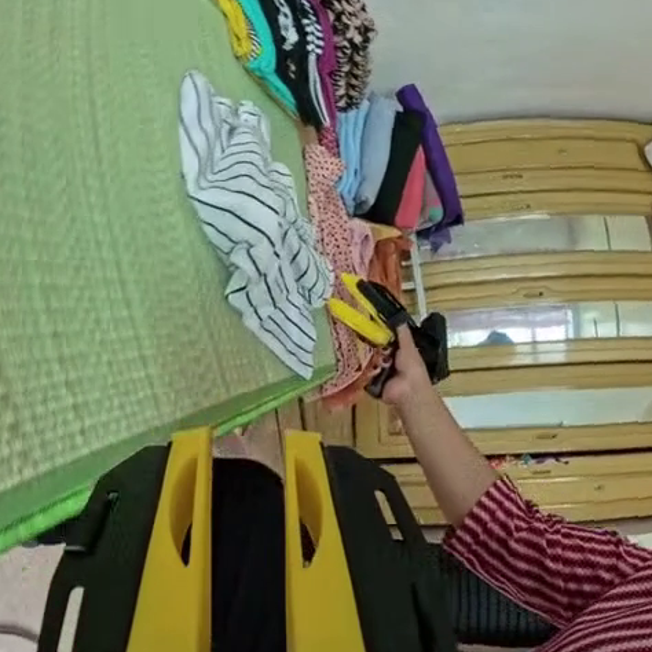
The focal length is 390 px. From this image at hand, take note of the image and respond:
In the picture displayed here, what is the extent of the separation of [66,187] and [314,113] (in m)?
0.69

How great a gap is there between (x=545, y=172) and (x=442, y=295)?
74.9cm

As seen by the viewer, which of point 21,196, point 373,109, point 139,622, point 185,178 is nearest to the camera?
point 139,622

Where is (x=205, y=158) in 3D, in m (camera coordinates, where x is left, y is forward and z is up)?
(0.123, 0.413, 0.193)

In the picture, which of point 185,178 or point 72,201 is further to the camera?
point 185,178

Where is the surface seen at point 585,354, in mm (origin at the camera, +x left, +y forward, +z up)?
(-1157, 1565, -44)

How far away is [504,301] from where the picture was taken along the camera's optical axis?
1652mm

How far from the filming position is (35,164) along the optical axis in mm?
204

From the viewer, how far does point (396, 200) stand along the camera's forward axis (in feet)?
4.24

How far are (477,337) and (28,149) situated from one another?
173.3 centimetres

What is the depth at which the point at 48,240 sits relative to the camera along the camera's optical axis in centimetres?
20.8

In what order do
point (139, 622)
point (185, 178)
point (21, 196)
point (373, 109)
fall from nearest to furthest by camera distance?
1. point (139, 622)
2. point (21, 196)
3. point (185, 178)
4. point (373, 109)

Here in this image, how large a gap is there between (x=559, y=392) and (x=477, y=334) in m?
0.45

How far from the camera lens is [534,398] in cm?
161.2

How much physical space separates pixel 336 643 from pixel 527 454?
180.9 cm

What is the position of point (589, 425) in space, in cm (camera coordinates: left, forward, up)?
(-118.2, 149.6, -34.2)

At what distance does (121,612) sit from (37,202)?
25.0 cm

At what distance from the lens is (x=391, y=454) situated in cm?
166.4

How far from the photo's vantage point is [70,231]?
22.7 cm

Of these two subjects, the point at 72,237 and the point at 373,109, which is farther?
the point at 373,109

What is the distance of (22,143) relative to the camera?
194mm

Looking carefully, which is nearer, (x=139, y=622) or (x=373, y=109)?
(x=139, y=622)

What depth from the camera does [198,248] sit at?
37.1cm
